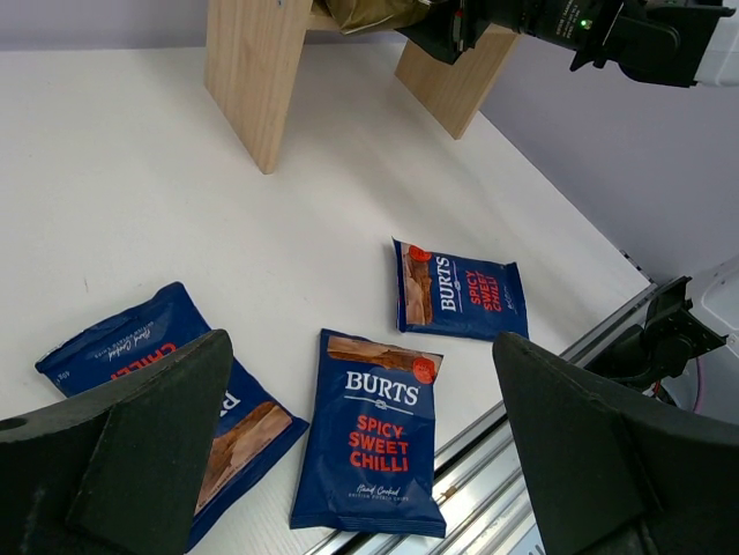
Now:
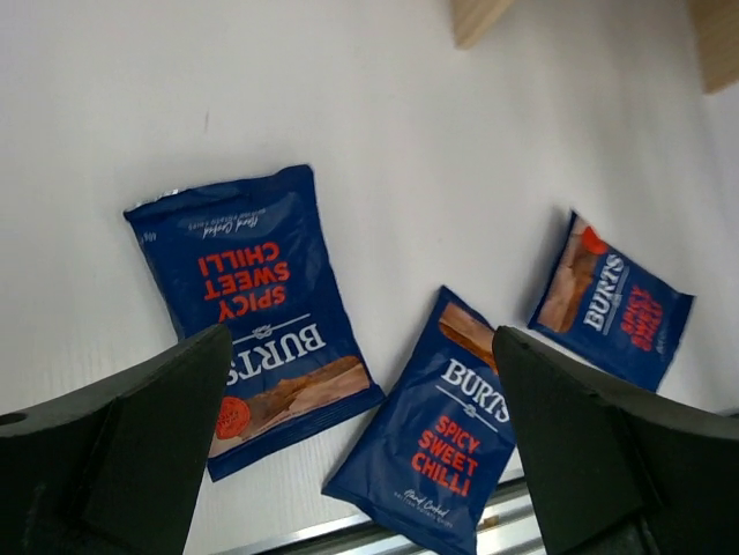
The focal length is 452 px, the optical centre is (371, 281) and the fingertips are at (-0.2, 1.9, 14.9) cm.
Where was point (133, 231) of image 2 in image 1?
[47, 378]
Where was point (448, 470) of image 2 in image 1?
[385, 457]
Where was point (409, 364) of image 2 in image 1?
[318, 392]
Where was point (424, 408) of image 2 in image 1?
[341, 416]
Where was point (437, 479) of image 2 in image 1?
[379, 468]
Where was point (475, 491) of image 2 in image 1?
[415, 464]
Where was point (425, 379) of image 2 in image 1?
[334, 396]
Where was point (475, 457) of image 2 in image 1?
[403, 439]
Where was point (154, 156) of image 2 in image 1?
[49, 321]
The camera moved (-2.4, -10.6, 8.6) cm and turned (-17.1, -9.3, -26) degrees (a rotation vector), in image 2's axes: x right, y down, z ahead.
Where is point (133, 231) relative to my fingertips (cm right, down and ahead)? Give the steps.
Same point in image 1: (47, 378)
Lens distortion: small
Without the rotation = (47, 378) rotated by (17.1, 9.3, 26) degrees = (159, 118)
Parallax in y = 118 - 231 = -113 px
Pixels from centre = 118 - 281 = -163 px
Depth = (focal length × move down - pixels from centre × move ahead) / parallax = (452 × (-10.6) - (-163) × 8.6) / (-113) = (-4791.2 - (-1401.8)) / (-113) = -3389.4 / (-113) = 30.0 cm
Right of the camera ≈ -16.0 cm
Down from the camera ≈ -3.4 cm
From the fingertips = (right, down, depth) - fingertips = (-16.0, -3.4, 30.0) - (-0.2, 1.9, 14.9) = (-15.8, -5.3, 15.1) cm
Would closing now pinch that exact spot? no
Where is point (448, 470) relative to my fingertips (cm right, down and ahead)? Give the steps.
Same point in image 1: (385, 457)
Lens distortion: small
Without the rotation = (385, 457) rotated by (17.1, 9.3, 26) degrees = (409, 324)
Parallax in y = 324 - 470 = -146 px
Pixels from centre = 324 - 281 = 43 px
Depth = (focal length × move down - pixels from centre × move ahead) / parallax = (452 × (-10.6) - 43 × 8.6) / (-146) = (-4791.2 - 369.8) / (-146) = -5161 / (-146) = 35.3 cm
Right of the camera = (x - centre x) × depth / focal length = (448 - 371) × 35.3 / 452 = 6.0 cm
Down from the camera = (y - centre y) × depth / focal length = (470 - 281) × 35.3 / 452 = 14.8 cm
From the fingertips = (right, down, depth) - fingertips = (6.0, 14.8, 35.3) - (-0.2, 1.9, 14.9) = (6.2, 12.9, 20.4) cm
Would closing now pinch that exact spot? no
